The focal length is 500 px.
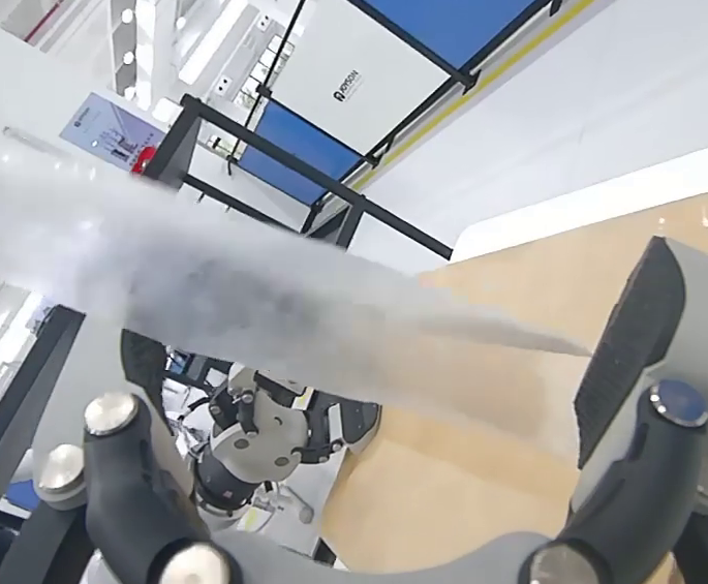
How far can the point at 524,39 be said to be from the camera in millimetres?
2542

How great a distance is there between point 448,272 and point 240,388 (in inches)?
7.24

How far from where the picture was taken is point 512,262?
0.34 metres

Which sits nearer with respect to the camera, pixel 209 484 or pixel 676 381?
pixel 676 381

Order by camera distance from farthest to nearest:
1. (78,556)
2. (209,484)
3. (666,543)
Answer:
(209,484) > (78,556) > (666,543)

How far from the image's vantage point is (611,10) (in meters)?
1.85

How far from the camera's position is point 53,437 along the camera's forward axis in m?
0.09

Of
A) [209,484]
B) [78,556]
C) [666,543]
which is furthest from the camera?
[209,484]

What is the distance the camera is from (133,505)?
73 mm

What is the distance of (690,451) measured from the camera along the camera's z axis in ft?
0.22

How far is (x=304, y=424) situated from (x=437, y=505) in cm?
16.3

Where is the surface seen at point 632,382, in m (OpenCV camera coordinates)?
(0.044, 0.015, 0.079)

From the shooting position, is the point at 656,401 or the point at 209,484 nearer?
the point at 656,401

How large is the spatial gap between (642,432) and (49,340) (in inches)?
31.25

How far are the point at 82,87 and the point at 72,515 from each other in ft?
14.48

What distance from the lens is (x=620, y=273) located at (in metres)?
0.24

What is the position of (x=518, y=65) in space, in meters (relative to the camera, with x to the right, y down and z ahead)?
(0.866, -1.187, 2.484)

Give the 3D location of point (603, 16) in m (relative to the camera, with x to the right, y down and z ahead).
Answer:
(1.061, -1.163, 1.900)

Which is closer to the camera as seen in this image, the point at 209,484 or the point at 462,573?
the point at 462,573

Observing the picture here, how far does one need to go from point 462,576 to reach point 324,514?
0.42 m

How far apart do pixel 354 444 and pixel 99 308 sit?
1.113ft

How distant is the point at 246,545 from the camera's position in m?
0.07

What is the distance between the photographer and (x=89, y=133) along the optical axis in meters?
3.75
